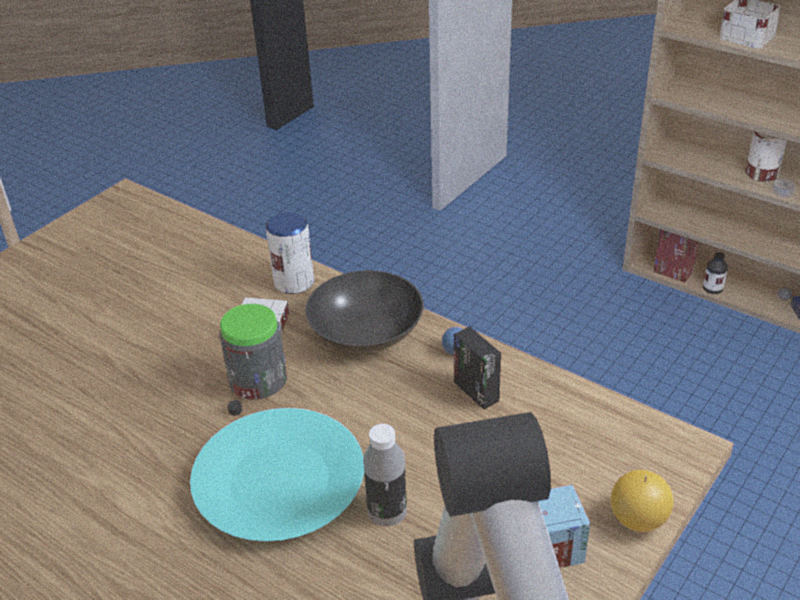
Is it the case that the bowl at <364, 310> lies farther from the camera than the plate at <277, 474>?
yes
Checking: how far is the spot at pixel <250, 397> from my camera right now?
1.44 m
Camera-to-can at <290, 252> range?
1.58 m
Find the depth of the spot at pixel <746, 385>.
2.70 m
I want the depth gap: how far behind the box at <477, 367> is the spot at pixel <356, 265>?
1.79 m
What's the distance from my viewpoint to the spot at pixel <56, 138>?
3.88 m
How far back from the lens is the spot at pixel <799, 267>?
2.75 m
Checking: how far is the bowl at <364, 310> from the box at <477, 367>?
0.28 m
